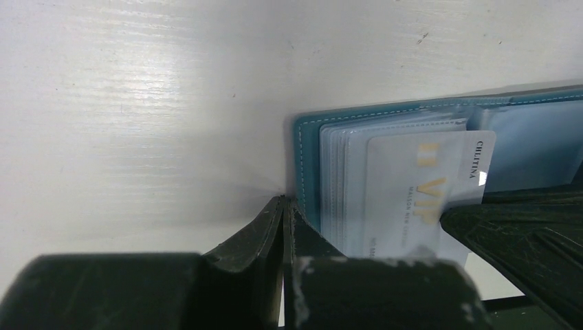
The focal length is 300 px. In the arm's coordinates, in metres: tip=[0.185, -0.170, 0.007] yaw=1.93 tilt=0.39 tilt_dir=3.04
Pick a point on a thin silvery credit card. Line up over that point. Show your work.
Thin silvery credit card: pixel (427, 166)
Where the gripper would land: (285, 200)
Offset right in the picture ≈ 0.065 m
Offset up in the picture ≈ 0.022 m
Picture right, in the arm's axes = (cos(yaw), sin(yaw)) = (cos(1.93), sin(1.93)) = (-0.352, 0.936)
Picture up, in the arm's axes = (-sin(yaw), cos(yaw)) = (-0.936, -0.352)
Move = offset right × picture right + offset up × picture up = 0.065 × (-0.352, 0.936) + 0.022 × (-0.936, -0.352) = (-0.043, 0.053) m
Target = tip + move = (0.185, -0.170) + (-0.043, 0.053) = (0.142, -0.117) m
Length of the move = √((-0.043)² + 0.053²) = 0.068 m
Lined up already (within 0.02 m)? 0.068 ≥ 0.02, so no
